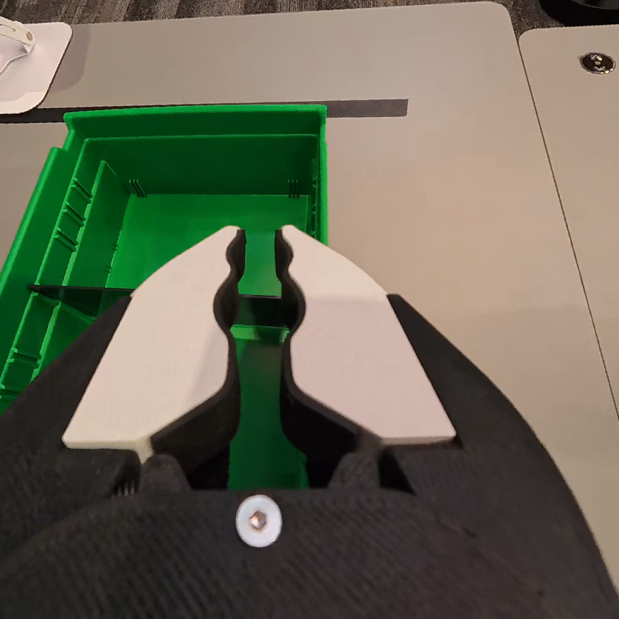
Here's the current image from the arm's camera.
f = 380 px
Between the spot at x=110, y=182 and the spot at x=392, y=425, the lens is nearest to the spot at x=392, y=425.
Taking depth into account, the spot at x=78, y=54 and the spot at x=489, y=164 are 0.514 m apart.
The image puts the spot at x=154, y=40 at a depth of 0.431 m.
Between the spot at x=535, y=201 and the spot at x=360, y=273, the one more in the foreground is the spot at x=360, y=273.
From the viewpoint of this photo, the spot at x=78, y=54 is 0.428 m away.
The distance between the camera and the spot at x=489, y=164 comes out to 0.370 m.
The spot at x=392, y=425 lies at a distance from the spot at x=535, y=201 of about 0.361 m.
